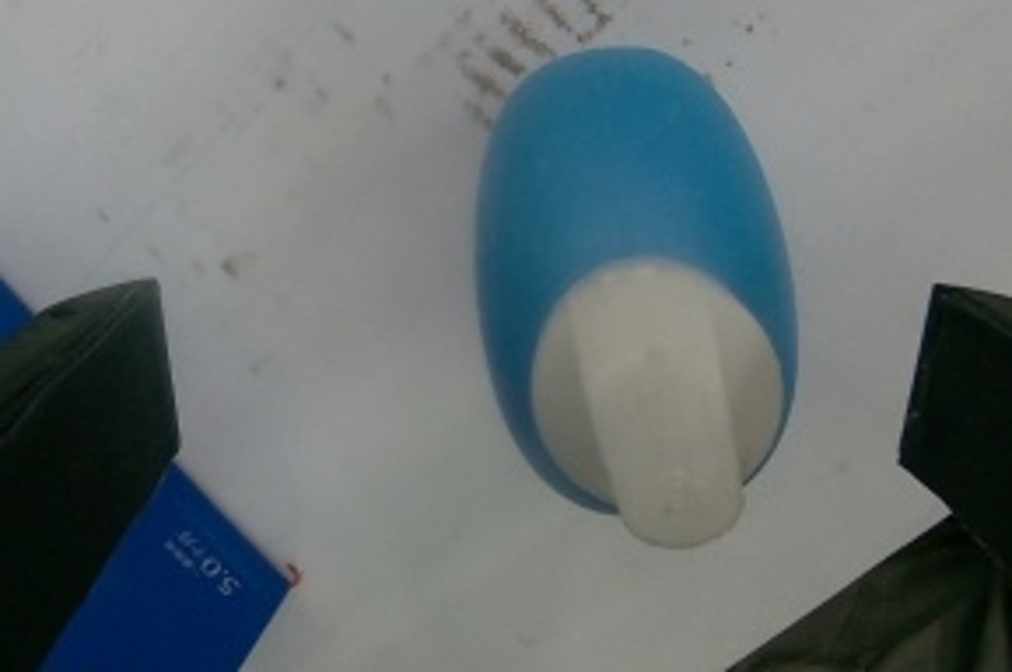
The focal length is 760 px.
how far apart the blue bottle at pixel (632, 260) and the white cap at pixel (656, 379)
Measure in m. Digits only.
0.021
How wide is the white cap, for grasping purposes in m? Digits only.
0.032
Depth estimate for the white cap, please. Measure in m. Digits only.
0.093
